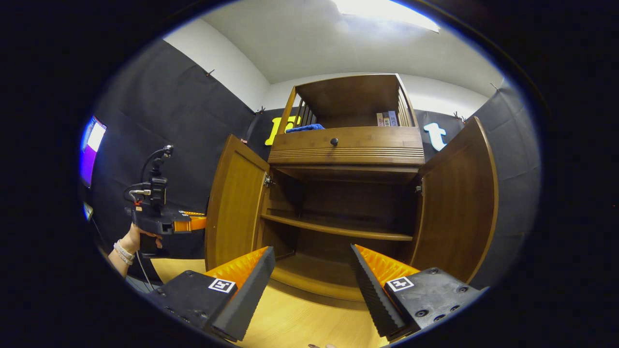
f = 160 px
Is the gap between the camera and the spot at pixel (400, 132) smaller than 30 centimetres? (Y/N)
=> N.
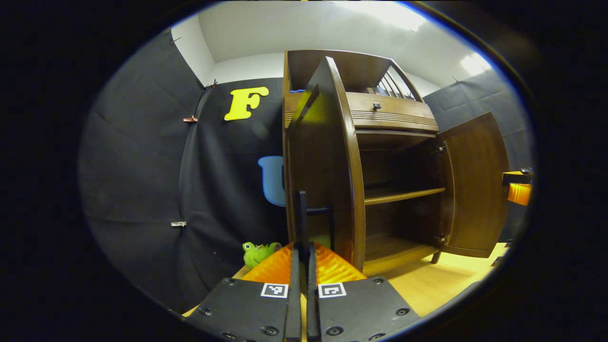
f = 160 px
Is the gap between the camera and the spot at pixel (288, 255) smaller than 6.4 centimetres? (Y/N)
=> N.
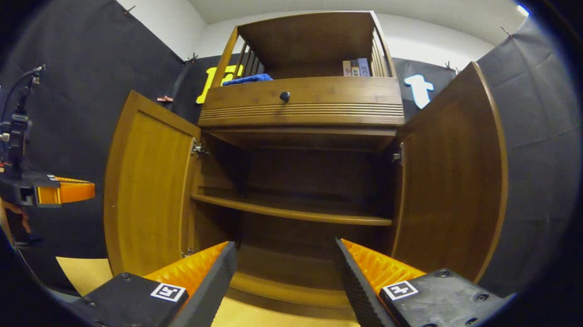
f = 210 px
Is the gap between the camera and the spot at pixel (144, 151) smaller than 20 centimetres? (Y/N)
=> N.
